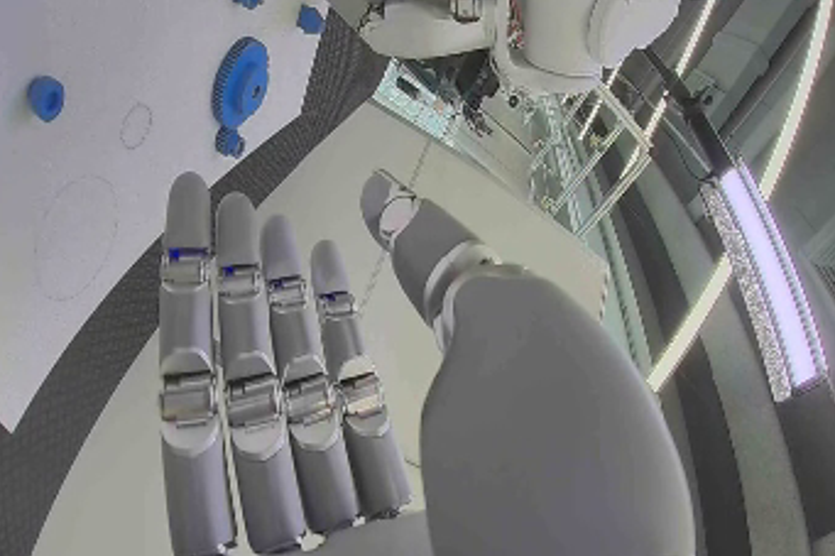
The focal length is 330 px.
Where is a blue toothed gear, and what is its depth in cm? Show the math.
Location: (243, 77)
Edge pixels: (241, 40), (241, 123)
Size in pixels = 123 - 40 = 83 px
Actual size ≈ 5.6 cm
Depth = focal length * actual size / size in pixels = 330 * 5.6 / 83 = 22.3 cm
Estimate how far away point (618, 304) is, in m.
2.316
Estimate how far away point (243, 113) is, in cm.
23.6
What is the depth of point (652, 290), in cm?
230.5
